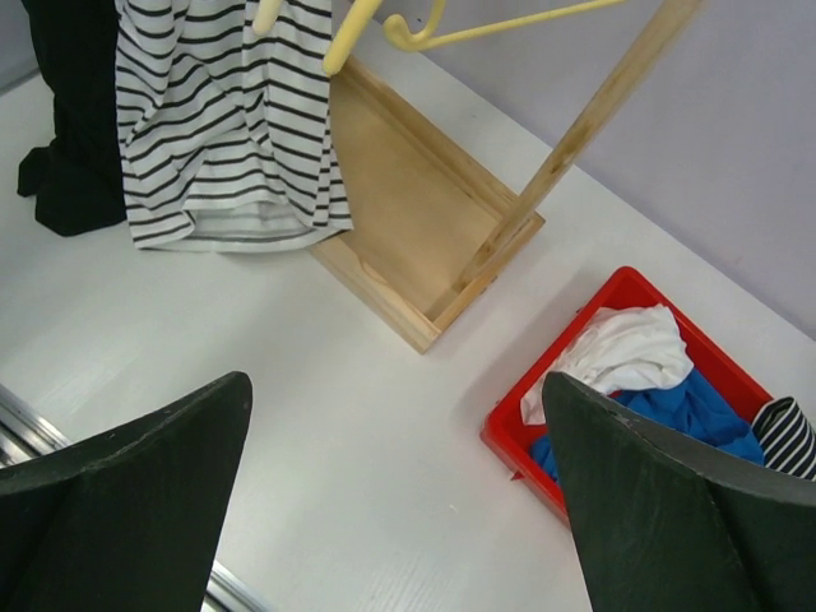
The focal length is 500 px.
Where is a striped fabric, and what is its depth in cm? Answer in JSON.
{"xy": [231, 168], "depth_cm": 55.1}
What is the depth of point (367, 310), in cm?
59.8
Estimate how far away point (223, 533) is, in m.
0.476
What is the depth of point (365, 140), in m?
0.687
